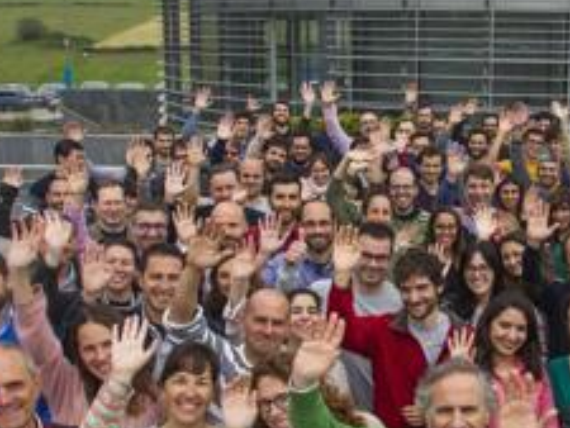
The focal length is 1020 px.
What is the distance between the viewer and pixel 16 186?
8.14 m

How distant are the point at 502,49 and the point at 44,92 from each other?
108 feet

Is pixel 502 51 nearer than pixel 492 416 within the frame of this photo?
No

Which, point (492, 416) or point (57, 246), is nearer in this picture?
point (492, 416)

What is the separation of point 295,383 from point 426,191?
5423 millimetres

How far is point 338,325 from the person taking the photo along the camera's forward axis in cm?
336

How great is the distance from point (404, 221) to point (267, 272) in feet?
4.72

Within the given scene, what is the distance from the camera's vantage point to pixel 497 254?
5.51m

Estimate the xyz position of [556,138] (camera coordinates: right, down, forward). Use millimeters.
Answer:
(2899, -832, 10777)

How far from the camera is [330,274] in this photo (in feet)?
20.2

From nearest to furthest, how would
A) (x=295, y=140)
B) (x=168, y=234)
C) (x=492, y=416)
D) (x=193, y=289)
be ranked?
(x=492, y=416) < (x=193, y=289) < (x=168, y=234) < (x=295, y=140)

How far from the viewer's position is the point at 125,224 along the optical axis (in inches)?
285

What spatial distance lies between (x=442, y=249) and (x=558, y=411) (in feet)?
6.89

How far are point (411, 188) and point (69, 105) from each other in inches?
1442

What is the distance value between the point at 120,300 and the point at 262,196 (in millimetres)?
2786

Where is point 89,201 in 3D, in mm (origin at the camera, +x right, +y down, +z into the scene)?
(-1790, -104, 10122)

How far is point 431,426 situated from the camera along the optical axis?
316 centimetres

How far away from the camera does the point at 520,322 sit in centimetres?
415

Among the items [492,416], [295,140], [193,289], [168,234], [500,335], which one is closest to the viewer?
[492,416]

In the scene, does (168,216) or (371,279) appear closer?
(371,279)

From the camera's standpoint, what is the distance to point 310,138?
11420 mm

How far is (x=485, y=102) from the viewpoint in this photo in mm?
18656

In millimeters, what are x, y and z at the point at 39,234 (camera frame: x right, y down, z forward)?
(-1240, 114, 5589)
